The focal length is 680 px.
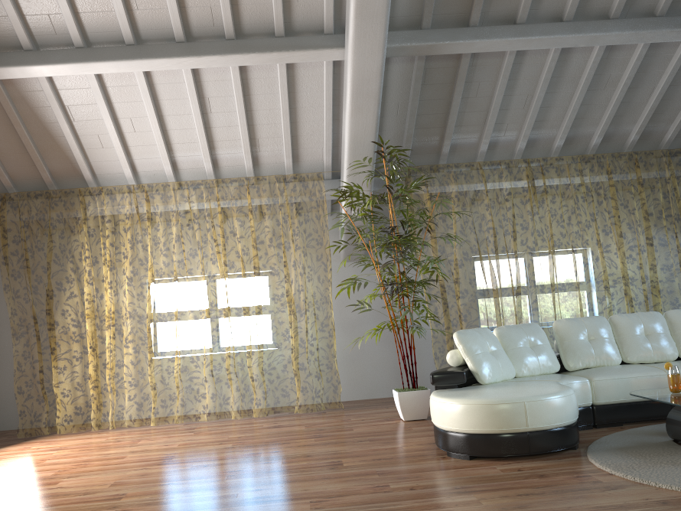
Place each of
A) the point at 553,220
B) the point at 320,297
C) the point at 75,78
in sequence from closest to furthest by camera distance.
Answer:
the point at 75,78 < the point at 553,220 < the point at 320,297

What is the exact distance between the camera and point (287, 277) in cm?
2035

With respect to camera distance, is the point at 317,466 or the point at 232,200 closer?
the point at 317,466

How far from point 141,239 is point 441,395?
40.6 ft

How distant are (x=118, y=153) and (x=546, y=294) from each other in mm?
7863

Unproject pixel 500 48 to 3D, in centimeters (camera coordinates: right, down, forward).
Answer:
(141, -182, 602)

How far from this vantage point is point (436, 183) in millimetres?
13117

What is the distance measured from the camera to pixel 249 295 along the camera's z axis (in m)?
14.4

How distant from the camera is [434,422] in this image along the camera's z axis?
4521 mm

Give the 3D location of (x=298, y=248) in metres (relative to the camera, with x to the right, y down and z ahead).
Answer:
(-0.87, -0.15, 13.96)

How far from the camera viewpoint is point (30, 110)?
6.42 m

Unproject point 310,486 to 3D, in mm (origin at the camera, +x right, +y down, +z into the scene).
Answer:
(-170, 1297, 3797)

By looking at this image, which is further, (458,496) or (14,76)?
(14,76)

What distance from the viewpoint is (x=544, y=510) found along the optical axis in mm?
2985

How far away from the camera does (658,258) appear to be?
12.0 m

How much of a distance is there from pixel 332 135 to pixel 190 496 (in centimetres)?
432

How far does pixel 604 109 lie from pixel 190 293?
1019 cm

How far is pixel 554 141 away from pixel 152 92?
4.32 metres

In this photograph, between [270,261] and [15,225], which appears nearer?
[270,261]

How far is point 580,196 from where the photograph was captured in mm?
12721

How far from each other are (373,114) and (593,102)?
2.56 meters

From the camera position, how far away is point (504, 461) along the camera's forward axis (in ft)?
13.3

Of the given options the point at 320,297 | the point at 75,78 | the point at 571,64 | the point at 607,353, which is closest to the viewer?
the point at 607,353
